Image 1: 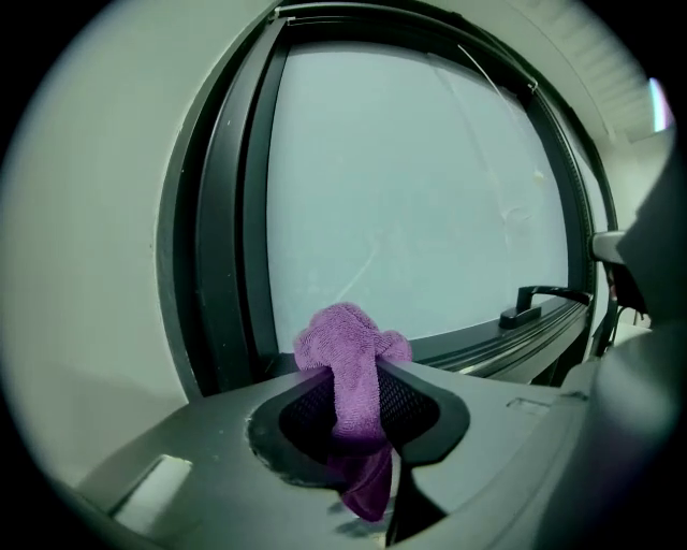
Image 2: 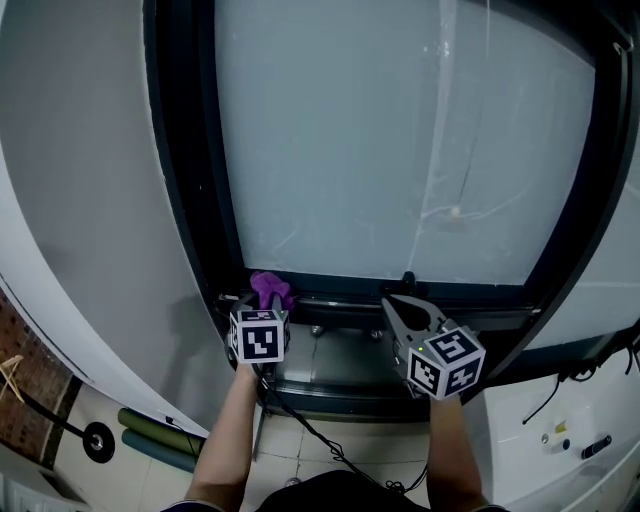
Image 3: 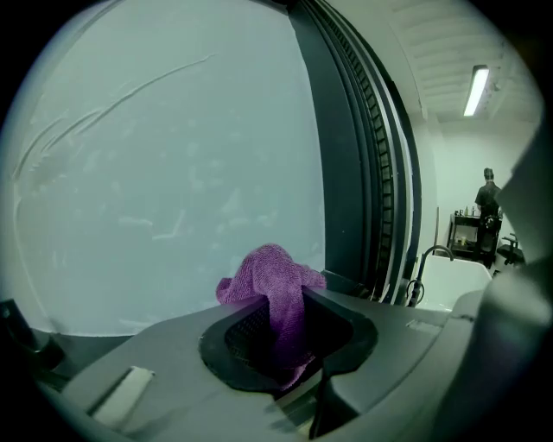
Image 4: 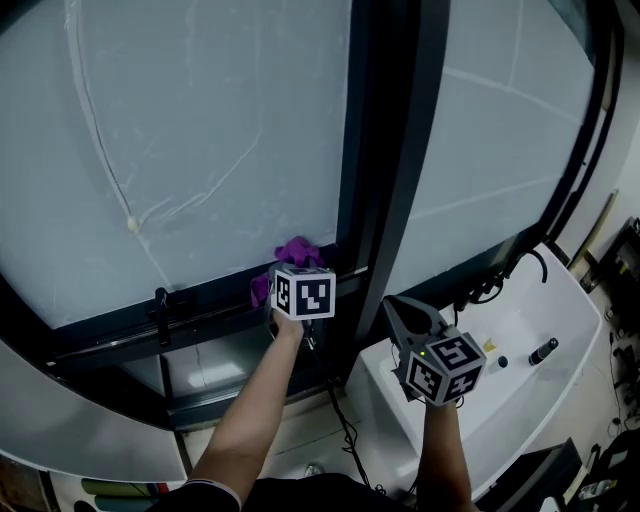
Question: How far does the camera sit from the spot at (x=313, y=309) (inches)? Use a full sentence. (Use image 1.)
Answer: The camera sees the spot at (x=313, y=309) at a depth of 8.2 inches.

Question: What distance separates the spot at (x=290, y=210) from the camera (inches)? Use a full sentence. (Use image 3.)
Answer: The spot at (x=290, y=210) is at a depth of 5.7 inches.

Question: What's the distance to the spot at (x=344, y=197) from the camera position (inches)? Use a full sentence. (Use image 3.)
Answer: From where the picture was taken, the spot at (x=344, y=197) is about 6.1 inches away.

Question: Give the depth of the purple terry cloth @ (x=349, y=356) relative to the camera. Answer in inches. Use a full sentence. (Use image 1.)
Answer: The depth at the purple terry cloth @ (x=349, y=356) is 3.7 inches.

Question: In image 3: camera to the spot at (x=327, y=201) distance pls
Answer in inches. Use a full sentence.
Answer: The camera is separated from the spot at (x=327, y=201) by 6.7 inches.

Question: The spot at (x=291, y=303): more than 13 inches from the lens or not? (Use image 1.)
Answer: no

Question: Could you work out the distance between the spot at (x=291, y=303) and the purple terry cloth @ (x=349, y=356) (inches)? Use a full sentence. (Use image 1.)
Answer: Going straight from the spot at (x=291, y=303) to the purple terry cloth @ (x=349, y=356) covers 5.3 inches.

